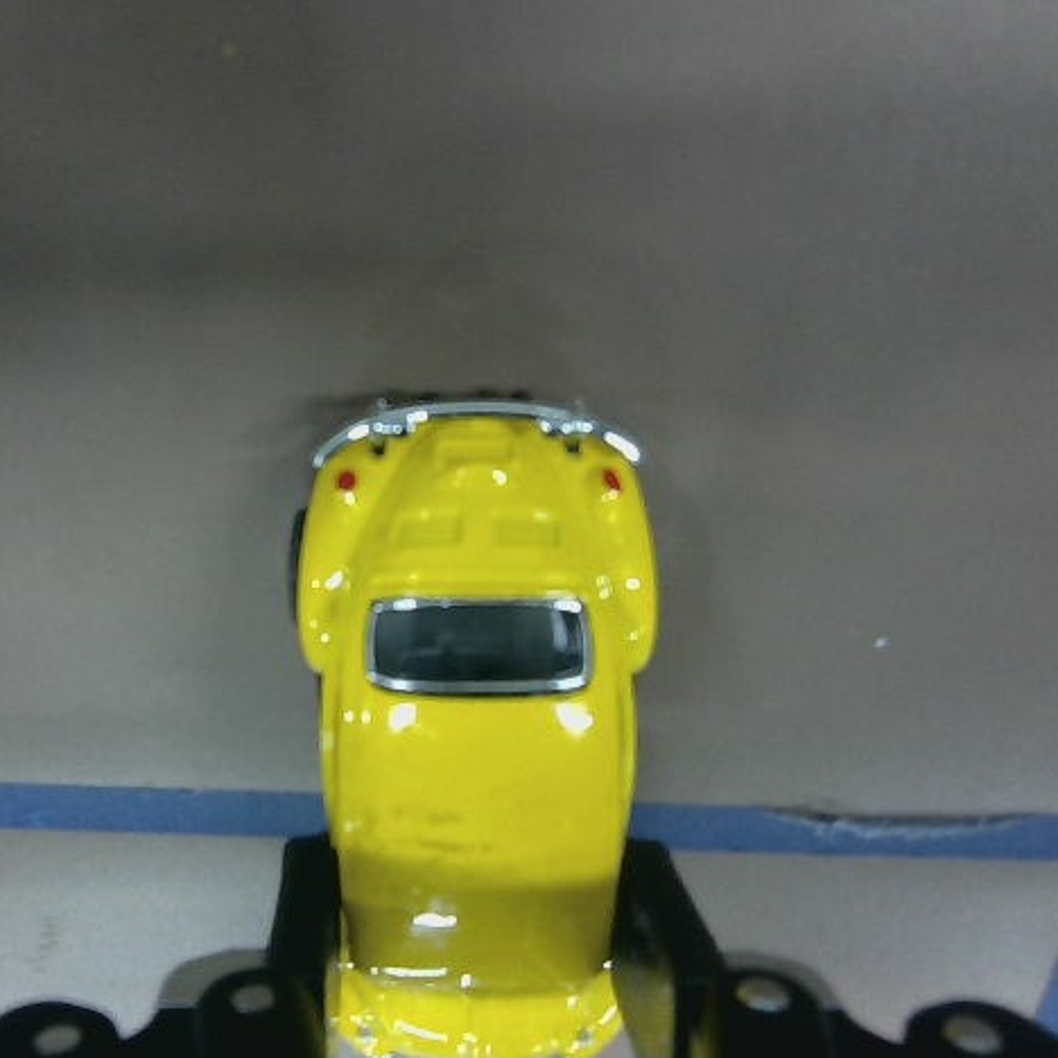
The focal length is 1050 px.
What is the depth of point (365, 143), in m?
0.127
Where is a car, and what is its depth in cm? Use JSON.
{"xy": [475, 706], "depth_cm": 12.8}
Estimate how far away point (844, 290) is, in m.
0.133
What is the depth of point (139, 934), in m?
0.194
